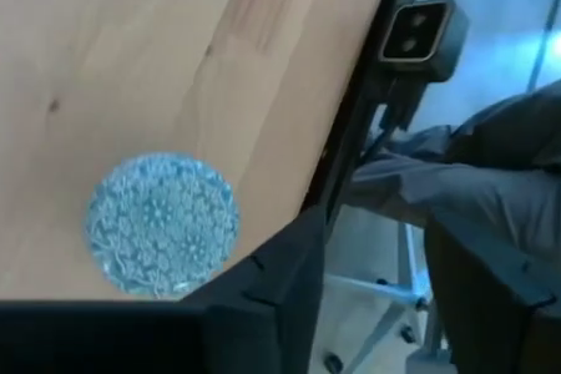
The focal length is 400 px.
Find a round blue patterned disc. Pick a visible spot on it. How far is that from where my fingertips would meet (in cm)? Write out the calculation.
Where the fingertips would meet: at (374, 224), depth ~ 11.0 cm
Round blue patterned disc: at (162, 225), depth ~ 16.8 cm
Forward = object depth - fingertip depth = 16.8 - 11.0 = 5.8 cm
Right of the fingertips ~ -8.3 cm
Down from the fingertips ~ 1.1 cm
Distance = sqrt(forward**2 + right**2 + down**2) = sqrt(5.8**2 + (-8.3)**2 + 1.1**2) = 10.2 cm
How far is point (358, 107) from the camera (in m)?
0.277
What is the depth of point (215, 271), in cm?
18.6
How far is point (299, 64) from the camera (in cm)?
25.0
